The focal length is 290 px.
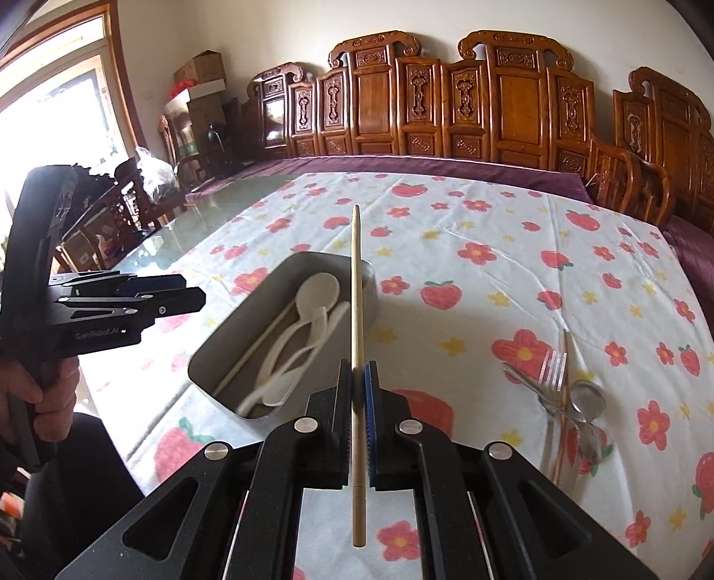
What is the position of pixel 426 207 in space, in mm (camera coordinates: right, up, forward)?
(133, 159, 523)

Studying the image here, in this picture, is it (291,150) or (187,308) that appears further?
(291,150)

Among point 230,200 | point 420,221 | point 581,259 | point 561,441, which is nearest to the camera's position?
point 561,441

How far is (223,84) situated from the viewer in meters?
1.514

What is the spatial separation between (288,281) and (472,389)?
0.249 m

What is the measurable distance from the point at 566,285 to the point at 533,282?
51 mm

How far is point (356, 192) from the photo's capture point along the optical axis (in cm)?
63.7

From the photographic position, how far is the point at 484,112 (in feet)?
3.221

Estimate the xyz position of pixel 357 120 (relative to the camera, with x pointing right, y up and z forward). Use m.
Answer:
(0.000, 0.885, 1.309)

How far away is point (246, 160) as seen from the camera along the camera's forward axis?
1.799 m

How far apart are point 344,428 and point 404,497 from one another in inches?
5.94

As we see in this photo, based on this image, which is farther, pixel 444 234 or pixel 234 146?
pixel 234 146

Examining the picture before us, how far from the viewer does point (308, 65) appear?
4.240 ft

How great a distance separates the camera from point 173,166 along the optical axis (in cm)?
153.2

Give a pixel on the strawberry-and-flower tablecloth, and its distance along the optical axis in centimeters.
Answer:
(476, 227), 44.2 centimeters

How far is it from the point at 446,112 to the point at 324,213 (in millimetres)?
943

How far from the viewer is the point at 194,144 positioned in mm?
1546

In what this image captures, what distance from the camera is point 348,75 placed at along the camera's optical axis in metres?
1.200
